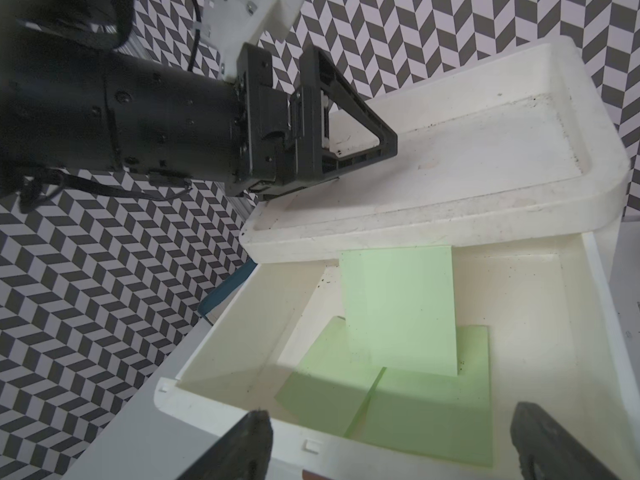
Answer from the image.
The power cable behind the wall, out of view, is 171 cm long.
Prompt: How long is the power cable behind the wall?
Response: 171 cm

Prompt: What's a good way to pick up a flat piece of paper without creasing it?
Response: Grip it lightly by an edge and lift it slowly.

Prompt: Can you see whether pixel (85,330) or the leaning sheet at (398,306) is farther from the camera? Reply in plain English.
Response: Depth comparison of pixel (85,330) and the leaning sheet at (398,306): the farther is pixel (85,330).

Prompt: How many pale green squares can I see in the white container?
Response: Three

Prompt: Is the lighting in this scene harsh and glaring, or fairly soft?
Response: Fairly soft

